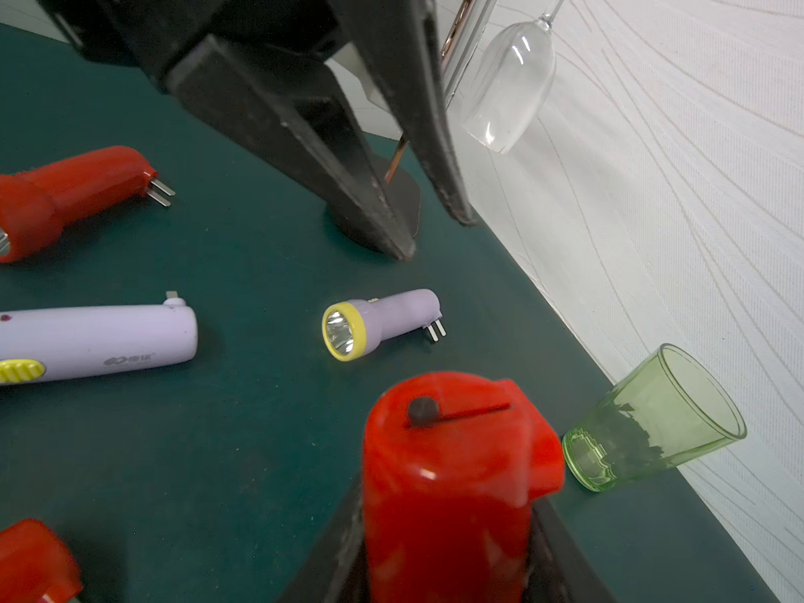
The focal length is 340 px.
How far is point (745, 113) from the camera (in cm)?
38.5
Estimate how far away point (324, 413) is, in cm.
26.2
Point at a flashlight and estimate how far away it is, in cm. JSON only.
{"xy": [359, 323], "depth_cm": 27.2}
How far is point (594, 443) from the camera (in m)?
0.327
